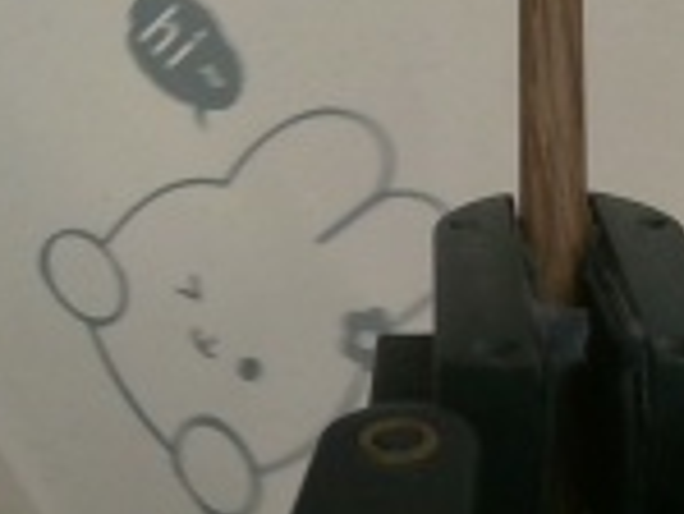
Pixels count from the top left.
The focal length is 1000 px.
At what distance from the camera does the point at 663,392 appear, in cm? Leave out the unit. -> 7
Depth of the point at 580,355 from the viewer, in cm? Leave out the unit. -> 9
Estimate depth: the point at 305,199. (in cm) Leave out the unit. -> 20
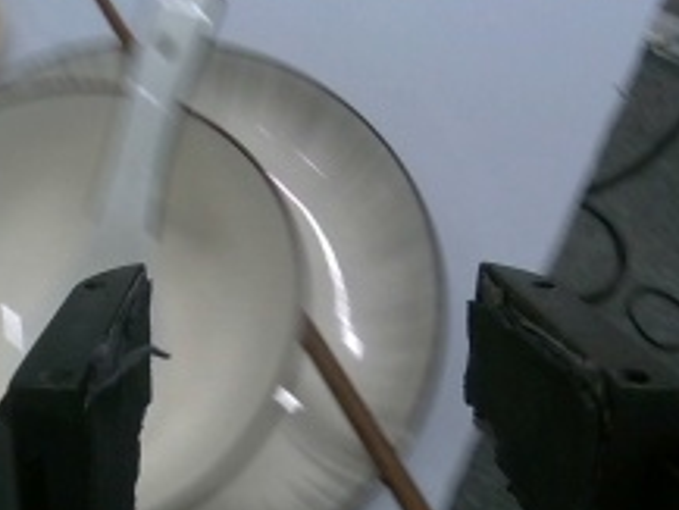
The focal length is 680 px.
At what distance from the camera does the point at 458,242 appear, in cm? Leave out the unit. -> 27
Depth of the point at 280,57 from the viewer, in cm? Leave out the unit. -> 29
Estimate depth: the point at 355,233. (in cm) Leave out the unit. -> 24
